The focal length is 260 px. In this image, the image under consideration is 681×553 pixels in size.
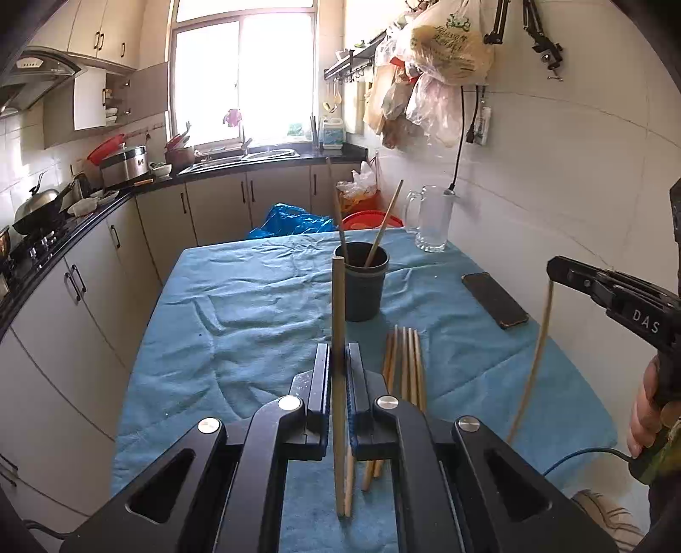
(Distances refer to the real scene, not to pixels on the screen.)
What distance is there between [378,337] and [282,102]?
6.460ft

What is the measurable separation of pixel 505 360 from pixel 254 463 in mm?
406

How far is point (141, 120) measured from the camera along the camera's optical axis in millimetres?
1244

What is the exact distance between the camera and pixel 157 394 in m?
0.263

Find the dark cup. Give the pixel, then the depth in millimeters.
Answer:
(364,283), 364 millimeters

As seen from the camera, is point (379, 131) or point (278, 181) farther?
point (278, 181)

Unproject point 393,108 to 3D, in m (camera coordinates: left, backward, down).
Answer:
(-0.217, -0.856, -0.697)

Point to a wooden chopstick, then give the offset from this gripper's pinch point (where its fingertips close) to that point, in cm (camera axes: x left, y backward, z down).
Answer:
(339,306), offset (0.0, 1.1, -2.4)

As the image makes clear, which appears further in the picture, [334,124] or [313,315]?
[334,124]

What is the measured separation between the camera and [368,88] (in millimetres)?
1101

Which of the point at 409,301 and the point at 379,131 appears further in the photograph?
the point at 379,131

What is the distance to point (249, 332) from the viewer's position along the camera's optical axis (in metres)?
0.378

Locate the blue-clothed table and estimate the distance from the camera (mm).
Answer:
(238, 323), 390 mm

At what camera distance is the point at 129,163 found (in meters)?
1.021

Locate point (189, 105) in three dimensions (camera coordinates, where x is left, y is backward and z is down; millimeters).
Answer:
(1138, -1412, -1364)

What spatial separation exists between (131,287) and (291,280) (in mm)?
1213

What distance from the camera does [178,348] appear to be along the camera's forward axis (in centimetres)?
33.4

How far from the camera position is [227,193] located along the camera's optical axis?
1.336 metres

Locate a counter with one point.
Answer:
[70, 238]

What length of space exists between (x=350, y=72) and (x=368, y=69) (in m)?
0.204

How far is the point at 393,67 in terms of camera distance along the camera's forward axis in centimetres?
79.5
